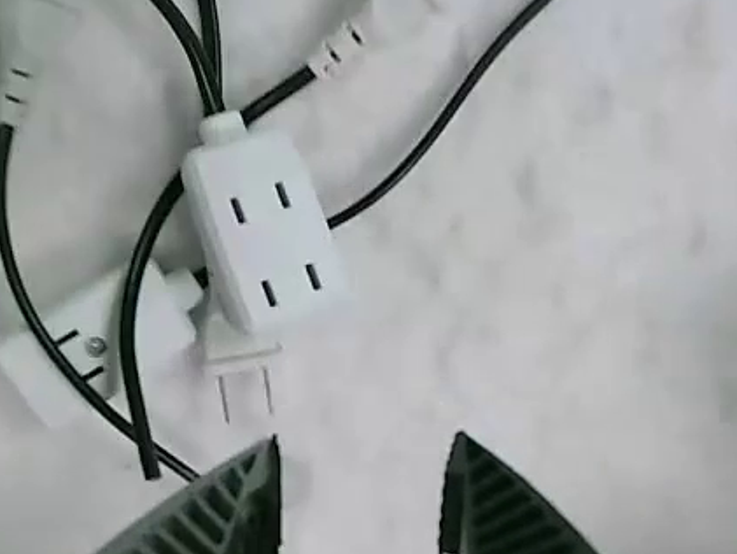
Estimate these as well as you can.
<question>What's the camera depth reading for the spot at (x=118, y=142) (inches)? Round it. Write numbers in words.</question>
<answer>eight inches</answer>
<question>Work out how far the loose white two-prong plug near (x=233, y=340) is from the camera's viewpoint. [inches] Round it. Write numbers in words.</question>
<answer>nine inches</answer>
<question>Find the depth of the white double outlet near (x=261, y=235). [inches] Round it. Write numbers in words.</question>
<answer>eight inches</answer>
<question>Estimate the distance from the camera to the spot at (x=531, y=453). [inches] Round it. Write numbers in words.</question>
<answer>ten inches</answer>
<question>At what distance from the camera does the spot at (x=39, y=241) appear (inches)? Round it. Write numbers in words.</question>
<answer>eight inches</answer>
<question>What's the spatial distance between the spot at (x=165, y=132) and the spot at (x=188, y=237) (inches)? Round it. Write numbers in words.</question>
<answer>one inch</answer>
<question>What's the camera's distance to the spot at (x=433, y=358) (inches)? Round it. Write numbers in words.</question>
<answer>nine inches</answer>
<question>How far into the scene is the spot at (x=188, y=237), counting from the camera (inches)? Round it. Write numbers in words.</question>
<answer>nine inches</answer>
